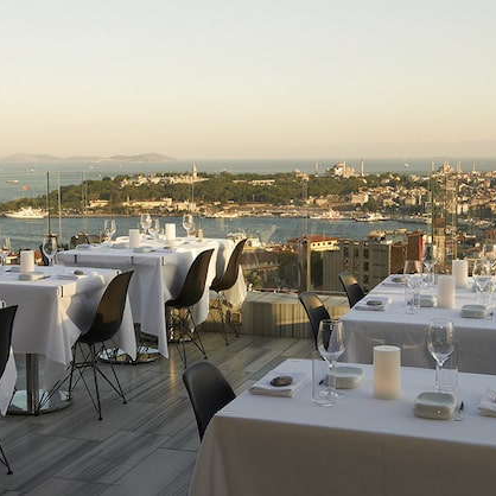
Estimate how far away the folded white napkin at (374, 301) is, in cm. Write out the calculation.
Edge pixels: (351, 308), (392, 297)
True size ~ 27.5 cm
Apparent size = sqrt((392 - 351)**2 + (308 - 297)**2) = 42 px
Focal length ~ 850 px
Distance from the camera = focal length * true size / apparent size = 850 * 27.5 / 42 = 556.5 cm
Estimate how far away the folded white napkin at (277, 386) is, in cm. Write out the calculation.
Edge pixels: (252, 384), (303, 385)
True size ~ 19.4 cm
Apparent size = sqrt((303 - 252)**2 + (385 - 384)**2) = 51 px
Distance from the camera = focal length * true size / apparent size = 850 * 19.4 / 51 = 323.3 cm
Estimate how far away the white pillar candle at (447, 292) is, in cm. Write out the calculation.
Edge pixels: (446, 275), (446, 308)
True size ~ 21.4 cm
Apparent size = 308 - 275 = 33 px
Distance from the camera = focal length * true size / apparent size = 850 * 21.4 / 33 = 551.2 cm
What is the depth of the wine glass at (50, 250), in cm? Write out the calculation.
Edge pixels: (46, 234), (53, 264)
True size ~ 26.7 cm
Apparent size = sqrt((53 - 46)**2 + (264 - 234)**2) = 31 px
Distance from the camera = focal length * true size / apparent size = 850 * 26.7 / 31 = 732.1 cm
